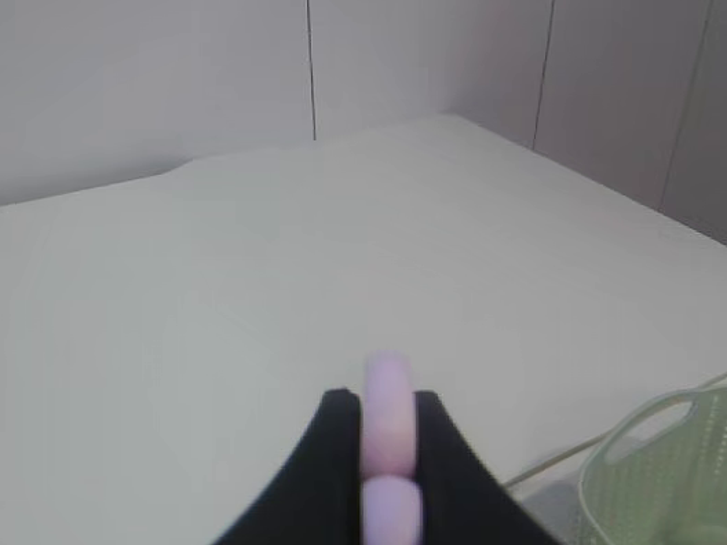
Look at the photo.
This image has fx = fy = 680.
**Question:** Work out how far the spot at [219, 47] is from the camera's viewpoint. [cm] Reply in plain English.
**Answer:** The spot at [219, 47] lies at roughly 81.4 centimeters from the camera.

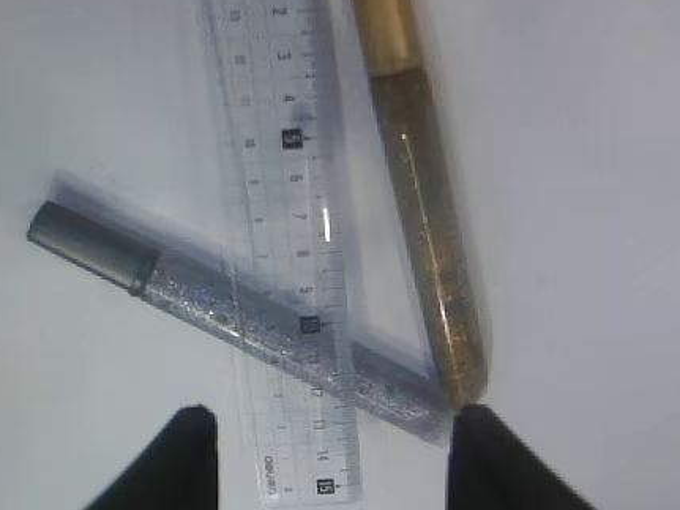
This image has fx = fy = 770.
**Question:** Work out how far the spot at [594, 243] is from the camera's viewpoint. [cm] Reply in plain English.
**Answer:** The spot at [594, 243] lies at roughly 20.2 centimeters from the camera.

